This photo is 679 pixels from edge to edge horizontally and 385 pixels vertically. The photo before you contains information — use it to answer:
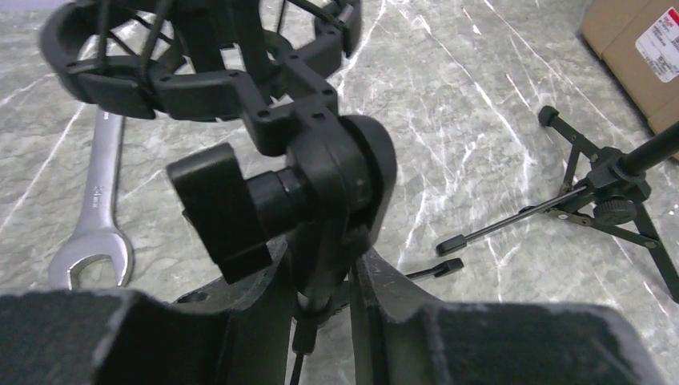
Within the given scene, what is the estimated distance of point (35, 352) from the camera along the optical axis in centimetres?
3.1

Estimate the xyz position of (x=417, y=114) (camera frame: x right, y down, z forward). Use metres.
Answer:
(0.074, -0.075, 0.323)

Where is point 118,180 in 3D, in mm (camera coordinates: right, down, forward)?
(-168, -11, 261)

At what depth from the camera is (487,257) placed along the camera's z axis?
26.3 cm

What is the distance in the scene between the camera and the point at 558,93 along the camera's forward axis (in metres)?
0.36

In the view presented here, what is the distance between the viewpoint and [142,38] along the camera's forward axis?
332 millimetres

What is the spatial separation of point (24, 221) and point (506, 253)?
35.2 cm

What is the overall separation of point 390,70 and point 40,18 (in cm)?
34.4

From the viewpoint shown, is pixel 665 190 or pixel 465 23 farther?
pixel 465 23

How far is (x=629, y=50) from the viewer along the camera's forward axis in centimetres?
34.6

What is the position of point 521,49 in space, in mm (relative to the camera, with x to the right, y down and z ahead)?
(206, -163, 385)

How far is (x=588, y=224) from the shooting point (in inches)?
10.37

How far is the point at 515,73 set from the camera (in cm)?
36.5

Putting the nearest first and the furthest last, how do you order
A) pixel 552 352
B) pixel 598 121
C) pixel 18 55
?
pixel 552 352 < pixel 18 55 < pixel 598 121

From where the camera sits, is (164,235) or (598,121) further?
(598,121)

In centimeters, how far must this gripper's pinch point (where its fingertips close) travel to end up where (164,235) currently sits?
15.2

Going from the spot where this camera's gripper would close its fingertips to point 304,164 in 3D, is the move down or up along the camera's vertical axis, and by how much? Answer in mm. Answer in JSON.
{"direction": "up", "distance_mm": 24}

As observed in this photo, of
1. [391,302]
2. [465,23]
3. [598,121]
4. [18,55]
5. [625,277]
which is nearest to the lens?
[391,302]

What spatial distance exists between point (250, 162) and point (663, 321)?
33.5 centimetres

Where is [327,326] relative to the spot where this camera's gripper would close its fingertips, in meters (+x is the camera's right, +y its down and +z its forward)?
(-0.002, 0.069, 0.079)

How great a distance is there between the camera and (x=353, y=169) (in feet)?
0.27

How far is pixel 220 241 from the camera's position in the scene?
0.253 feet

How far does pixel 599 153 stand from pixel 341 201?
24.4 cm

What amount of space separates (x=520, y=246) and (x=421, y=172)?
0.319ft

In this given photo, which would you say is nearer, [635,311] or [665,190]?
[635,311]

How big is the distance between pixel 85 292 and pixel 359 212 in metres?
0.06

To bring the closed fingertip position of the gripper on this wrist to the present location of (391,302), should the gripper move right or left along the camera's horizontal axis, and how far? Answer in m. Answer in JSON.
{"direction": "right", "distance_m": 0.018}
